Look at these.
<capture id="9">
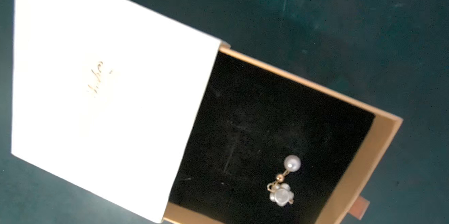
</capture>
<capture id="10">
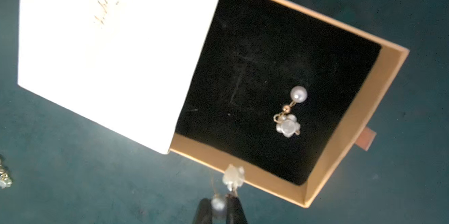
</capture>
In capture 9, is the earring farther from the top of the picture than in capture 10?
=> yes
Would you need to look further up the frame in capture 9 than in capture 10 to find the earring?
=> no
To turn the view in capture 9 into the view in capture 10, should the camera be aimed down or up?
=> down
